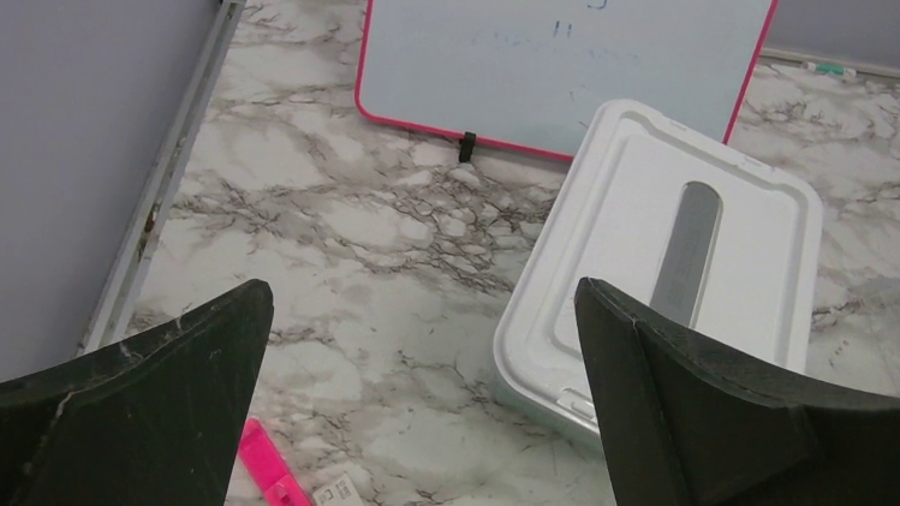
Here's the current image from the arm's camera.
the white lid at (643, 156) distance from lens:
17.4 in
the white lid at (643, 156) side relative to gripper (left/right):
right
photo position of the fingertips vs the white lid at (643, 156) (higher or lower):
lower
